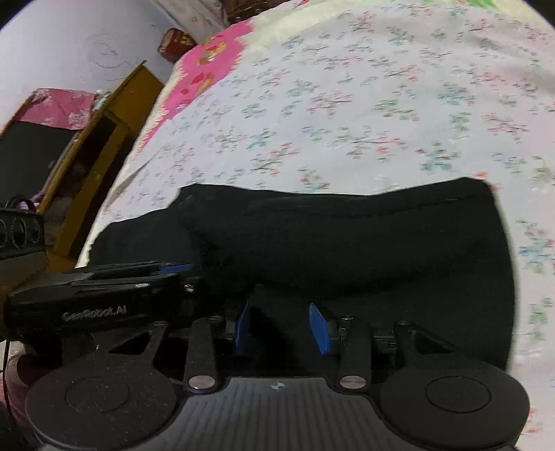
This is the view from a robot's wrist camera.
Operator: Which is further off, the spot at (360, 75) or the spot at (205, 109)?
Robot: The spot at (205, 109).
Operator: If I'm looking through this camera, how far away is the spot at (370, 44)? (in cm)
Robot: Approximately 30.7 cm.
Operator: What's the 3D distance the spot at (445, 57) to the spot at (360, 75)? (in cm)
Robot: Approximately 13.6 cm.
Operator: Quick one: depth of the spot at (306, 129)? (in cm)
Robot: Approximately 28.5 cm.
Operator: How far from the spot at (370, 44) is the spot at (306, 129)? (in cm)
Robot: Approximately 22.6 cm.
